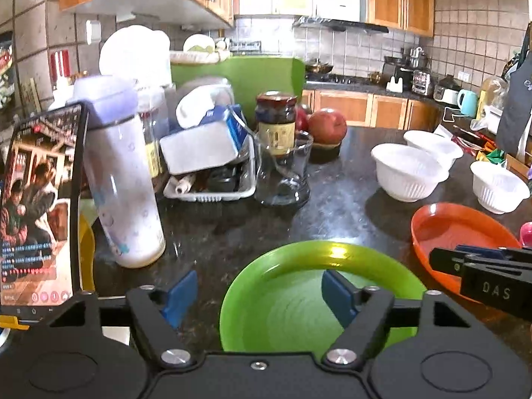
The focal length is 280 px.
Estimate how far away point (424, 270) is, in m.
0.272
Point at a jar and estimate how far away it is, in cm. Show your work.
Position in the image: (275, 110)
Edges: (257, 122), (294, 124)
Size in the image = sqrt((294 - 257)^2 + (124 - 122)^2) = 37 px
Physical size: about 5.8 cm
Depth = focal length * physical size / size in the image = 280 * 5.8 / 37 = 43.9 cm
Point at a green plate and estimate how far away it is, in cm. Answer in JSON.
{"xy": [275, 308], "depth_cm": 23.6}
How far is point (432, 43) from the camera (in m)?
2.331
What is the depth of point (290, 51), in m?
2.764
